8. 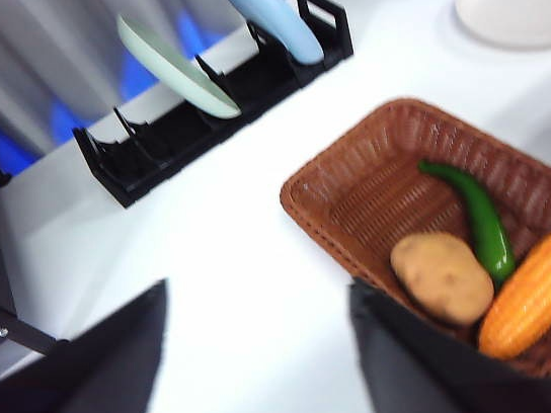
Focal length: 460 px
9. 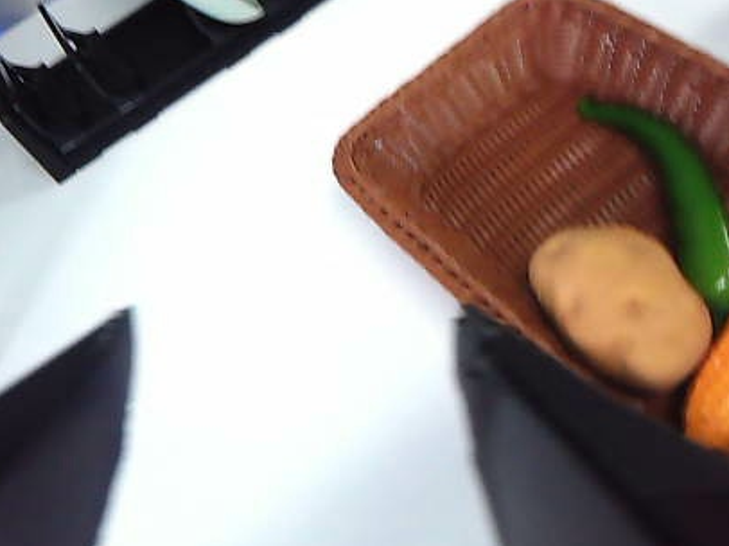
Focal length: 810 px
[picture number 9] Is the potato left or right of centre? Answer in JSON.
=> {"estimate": "right"}
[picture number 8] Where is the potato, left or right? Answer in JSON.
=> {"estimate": "right"}
